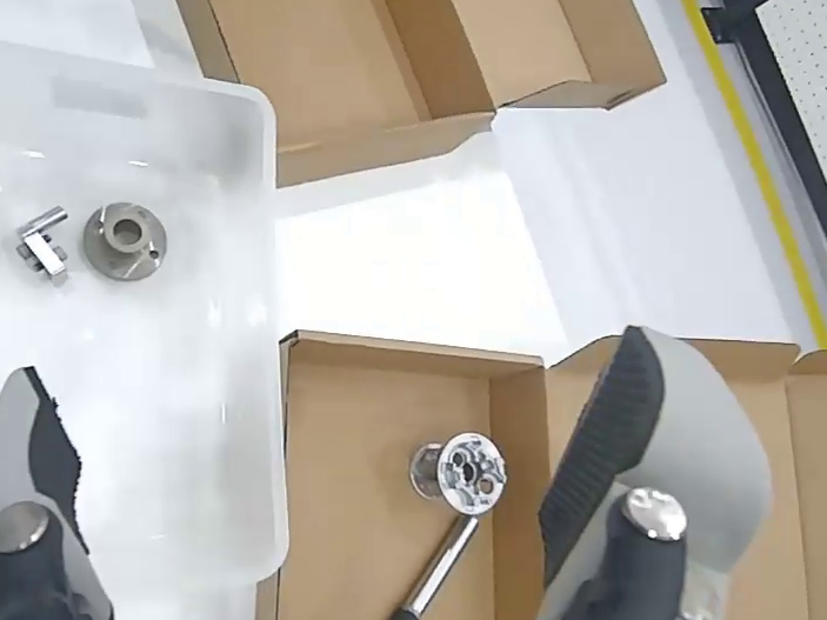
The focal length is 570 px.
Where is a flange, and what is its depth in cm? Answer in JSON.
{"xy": [122, 244], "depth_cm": 39.1}
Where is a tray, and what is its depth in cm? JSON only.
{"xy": [84, 79], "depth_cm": 33.7}
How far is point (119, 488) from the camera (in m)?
0.37
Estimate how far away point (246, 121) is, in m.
0.37
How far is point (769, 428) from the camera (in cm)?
43.7
